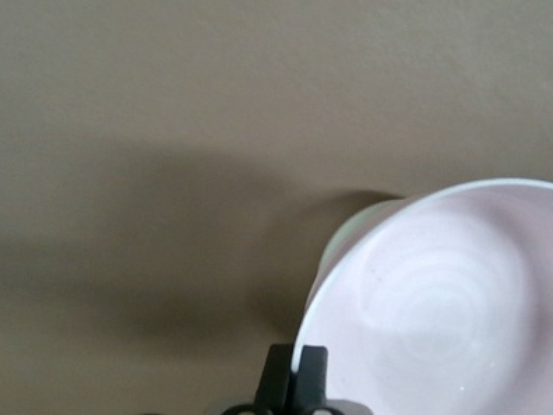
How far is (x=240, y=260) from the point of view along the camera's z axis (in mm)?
313

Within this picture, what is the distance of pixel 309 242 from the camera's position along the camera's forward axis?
0.316m

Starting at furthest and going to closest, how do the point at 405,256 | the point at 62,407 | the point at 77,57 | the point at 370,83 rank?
1. the point at 62,407
2. the point at 370,83
3. the point at 77,57
4. the point at 405,256

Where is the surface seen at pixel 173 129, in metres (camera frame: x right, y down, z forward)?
(-0.053, -0.041, 0.289)

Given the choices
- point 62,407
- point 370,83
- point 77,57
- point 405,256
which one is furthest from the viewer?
point 62,407

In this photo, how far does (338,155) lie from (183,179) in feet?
0.284

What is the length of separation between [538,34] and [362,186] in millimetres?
139

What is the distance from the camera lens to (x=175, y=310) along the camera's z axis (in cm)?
31.5

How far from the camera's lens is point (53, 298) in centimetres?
30.2

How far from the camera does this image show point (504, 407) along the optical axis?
0.639 ft

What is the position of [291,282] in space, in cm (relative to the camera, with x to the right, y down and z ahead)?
(0.9, 4.4, 32.1)

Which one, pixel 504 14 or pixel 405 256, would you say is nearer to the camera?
pixel 405 256

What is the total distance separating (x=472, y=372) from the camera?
0.200m

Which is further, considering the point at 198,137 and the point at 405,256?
the point at 198,137

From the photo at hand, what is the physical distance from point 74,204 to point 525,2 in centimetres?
27.5

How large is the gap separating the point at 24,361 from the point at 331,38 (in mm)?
241

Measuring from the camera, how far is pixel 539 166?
326 mm

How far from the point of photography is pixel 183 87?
0.931 ft

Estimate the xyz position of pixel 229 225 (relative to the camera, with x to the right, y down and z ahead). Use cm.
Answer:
(-2.5, 1.0, 30.7)

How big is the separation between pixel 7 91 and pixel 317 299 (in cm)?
20.2

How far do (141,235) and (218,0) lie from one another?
0.426 feet

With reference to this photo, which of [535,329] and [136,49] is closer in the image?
[535,329]

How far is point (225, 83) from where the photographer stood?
0.286 metres
